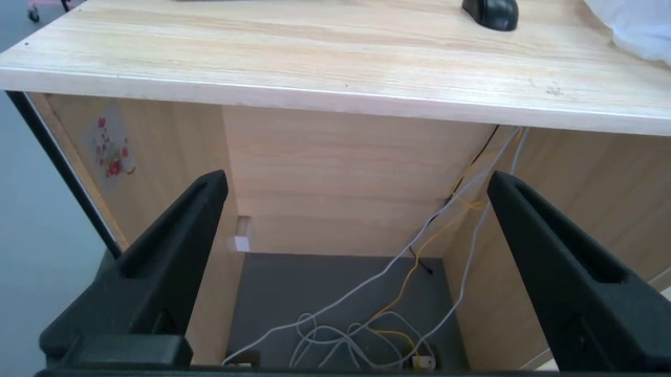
Input: Tell me how far it is between point column 135, row 292 and point column 546, row 25. Give it in m.
Output: 0.521
Input: Can you tell how far point column 229, row 264 is from the camera? Give it in m.
Output: 1.008
Input: I'm wondering how far point column 599, row 214 is from point column 187, row 142. Give it in m.
Output: 0.764
Input: Which is nearer to us in this shot, point column 546, row 25 or point column 135, row 292?
Output: point column 135, row 292
Input: Does the gap between the lens and point column 599, row 214 exceed 1 m? Reply YES or NO.
Output: NO.
Input: Please tell me the depth of point column 328, row 49 as seen from the camera. Give it in m.
Output: 0.309
Input: Say which is more distant from the camera: point column 652, row 82 or point column 187, row 142.
Output: point column 187, row 142
